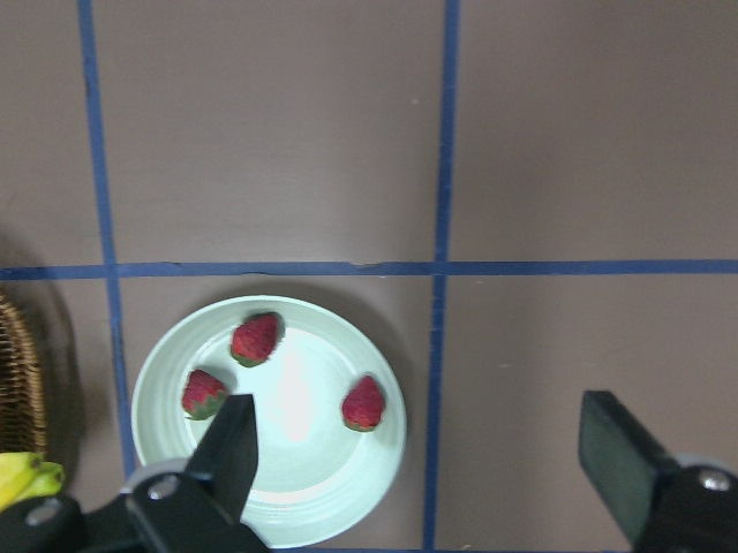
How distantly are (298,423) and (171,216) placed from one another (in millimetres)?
178

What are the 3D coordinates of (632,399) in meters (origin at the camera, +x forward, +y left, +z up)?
(0.397, -0.187, -0.092)

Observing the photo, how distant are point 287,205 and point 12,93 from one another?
0.666 ft

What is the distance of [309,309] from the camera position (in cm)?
36.8

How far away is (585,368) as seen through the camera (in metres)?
0.393

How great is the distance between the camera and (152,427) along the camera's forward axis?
1.307 feet

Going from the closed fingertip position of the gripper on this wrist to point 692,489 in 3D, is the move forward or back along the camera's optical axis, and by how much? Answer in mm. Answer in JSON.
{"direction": "back", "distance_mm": 61}

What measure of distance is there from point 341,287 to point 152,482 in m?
0.289

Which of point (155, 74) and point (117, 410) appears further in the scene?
point (117, 410)

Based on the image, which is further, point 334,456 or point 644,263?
point 334,456

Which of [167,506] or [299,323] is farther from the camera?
[299,323]

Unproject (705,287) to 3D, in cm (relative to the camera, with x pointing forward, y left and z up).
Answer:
(37.5, -22.8, -0.9)

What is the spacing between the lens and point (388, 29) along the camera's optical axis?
13.63 inches

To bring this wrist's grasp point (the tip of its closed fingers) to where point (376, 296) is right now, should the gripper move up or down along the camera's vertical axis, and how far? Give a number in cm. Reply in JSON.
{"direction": "up", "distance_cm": 2.3}

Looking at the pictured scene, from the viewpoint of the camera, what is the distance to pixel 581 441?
14.4cm

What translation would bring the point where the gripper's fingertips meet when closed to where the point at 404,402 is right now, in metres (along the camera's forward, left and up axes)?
(0.247, -0.008, -0.058)

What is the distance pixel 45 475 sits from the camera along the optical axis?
1.179 feet

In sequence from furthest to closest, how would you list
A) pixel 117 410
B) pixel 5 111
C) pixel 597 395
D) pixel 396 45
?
pixel 117 410 > pixel 5 111 > pixel 396 45 > pixel 597 395

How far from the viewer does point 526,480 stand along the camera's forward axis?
416 mm

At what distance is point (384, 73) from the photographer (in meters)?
0.353

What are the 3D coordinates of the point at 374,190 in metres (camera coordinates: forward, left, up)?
(0.371, 0.003, 0.058)

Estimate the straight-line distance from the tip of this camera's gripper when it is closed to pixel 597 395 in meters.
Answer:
0.050

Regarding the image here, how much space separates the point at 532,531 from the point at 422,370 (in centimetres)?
16.2

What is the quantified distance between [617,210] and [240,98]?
26.5 centimetres

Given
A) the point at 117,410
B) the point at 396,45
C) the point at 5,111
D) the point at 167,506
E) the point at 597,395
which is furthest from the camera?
the point at 117,410

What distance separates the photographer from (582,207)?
367 millimetres

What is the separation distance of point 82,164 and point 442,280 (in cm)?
26.5
